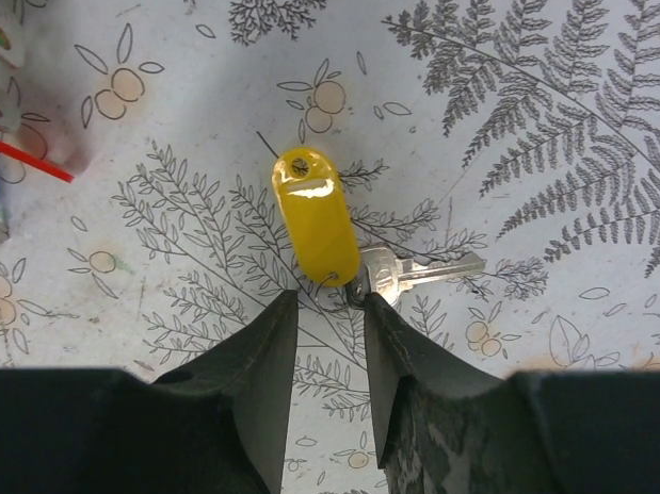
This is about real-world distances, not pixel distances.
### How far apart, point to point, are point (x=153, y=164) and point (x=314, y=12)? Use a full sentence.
Measured in 3D, the distance from point (x=153, y=164) to point (x=314, y=12) is 67 mm.

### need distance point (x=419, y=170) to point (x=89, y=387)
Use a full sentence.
Measured in 3D, the distance from point (x=419, y=170) to point (x=89, y=387) is 124 mm.

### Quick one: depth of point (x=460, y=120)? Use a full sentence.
From where the picture was taken, point (x=460, y=120) is about 136 mm away.

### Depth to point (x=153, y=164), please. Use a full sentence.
Along the camera's viewing axis, point (x=153, y=164) is 132 mm out.

